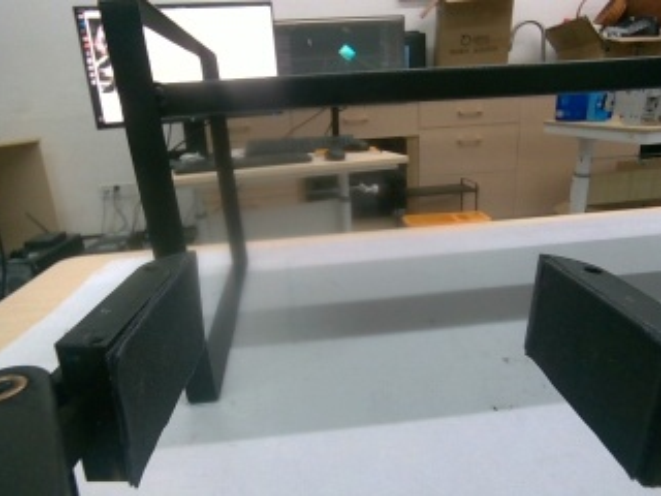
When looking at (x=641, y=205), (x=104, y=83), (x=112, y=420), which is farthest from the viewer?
(x=641, y=205)

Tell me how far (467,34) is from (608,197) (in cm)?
120.8

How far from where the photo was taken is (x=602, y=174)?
87.44 inches

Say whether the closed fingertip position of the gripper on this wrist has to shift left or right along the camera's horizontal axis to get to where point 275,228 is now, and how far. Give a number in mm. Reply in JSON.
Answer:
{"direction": "left", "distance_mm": 235}

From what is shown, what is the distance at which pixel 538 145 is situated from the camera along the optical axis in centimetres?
261.0

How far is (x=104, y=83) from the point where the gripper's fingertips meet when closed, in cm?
163.7

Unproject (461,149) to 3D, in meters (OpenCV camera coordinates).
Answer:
(0.753, -0.565, 2.598)

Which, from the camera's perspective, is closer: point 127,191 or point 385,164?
point 385,164

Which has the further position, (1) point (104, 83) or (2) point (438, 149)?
(2) point (438, 149)

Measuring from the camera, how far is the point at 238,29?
1.51m

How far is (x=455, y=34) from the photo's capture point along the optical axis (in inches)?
103.28

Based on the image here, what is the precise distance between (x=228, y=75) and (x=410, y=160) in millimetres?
1356

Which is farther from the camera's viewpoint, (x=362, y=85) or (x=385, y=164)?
(x=385, y=164)

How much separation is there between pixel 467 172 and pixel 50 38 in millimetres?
2756

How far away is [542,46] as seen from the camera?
291.9cm

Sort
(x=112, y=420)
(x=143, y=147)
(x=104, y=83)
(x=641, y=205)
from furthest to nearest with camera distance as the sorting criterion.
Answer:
(x=641, y=205) → (x=104, y=83) → (x=143, y=147) → (x=112, y=420)

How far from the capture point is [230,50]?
1.52 meters

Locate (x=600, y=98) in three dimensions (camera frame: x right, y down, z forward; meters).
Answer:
(1.103, -0.614, 1.850)

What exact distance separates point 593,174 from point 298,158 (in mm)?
1572

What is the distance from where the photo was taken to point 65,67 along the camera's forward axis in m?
2.86

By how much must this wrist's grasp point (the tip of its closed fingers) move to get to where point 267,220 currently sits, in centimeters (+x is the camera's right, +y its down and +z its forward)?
(-26.7, -12.2, 172.6)

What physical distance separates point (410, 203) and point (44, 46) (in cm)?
253.8

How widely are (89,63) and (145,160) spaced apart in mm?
1510

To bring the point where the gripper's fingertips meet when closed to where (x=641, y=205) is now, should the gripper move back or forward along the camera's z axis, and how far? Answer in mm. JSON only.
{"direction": "forward", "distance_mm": 2180}

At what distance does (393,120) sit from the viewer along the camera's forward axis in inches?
100.05

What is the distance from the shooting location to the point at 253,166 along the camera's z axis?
1.44 m

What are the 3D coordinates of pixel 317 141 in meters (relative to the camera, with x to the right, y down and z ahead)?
(-0.057, -0.436, 1.841)
